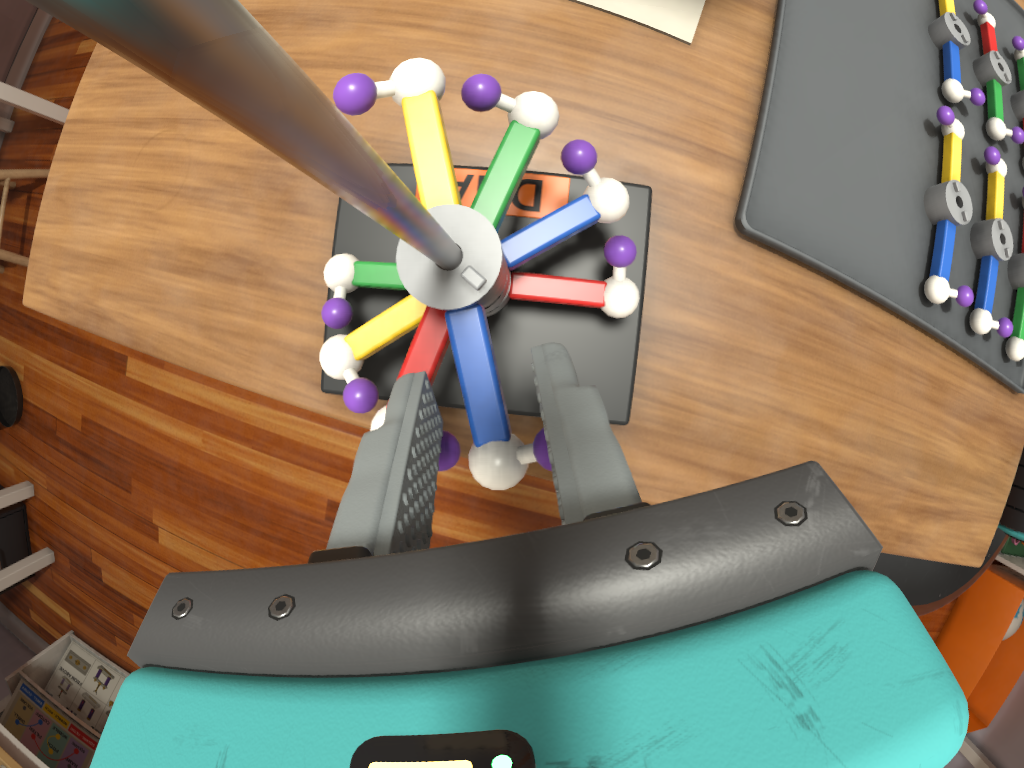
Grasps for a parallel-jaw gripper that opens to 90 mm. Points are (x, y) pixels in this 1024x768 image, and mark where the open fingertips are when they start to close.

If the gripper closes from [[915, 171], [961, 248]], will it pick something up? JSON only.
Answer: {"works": true}

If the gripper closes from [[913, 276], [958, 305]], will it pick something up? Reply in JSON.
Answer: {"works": true}

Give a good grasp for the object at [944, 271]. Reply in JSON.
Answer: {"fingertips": [[916, 225], [966, 235]]}

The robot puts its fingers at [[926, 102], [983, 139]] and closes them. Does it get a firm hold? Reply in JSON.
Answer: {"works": false, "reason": "misses"}

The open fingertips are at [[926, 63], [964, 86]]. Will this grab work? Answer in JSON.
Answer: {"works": true}

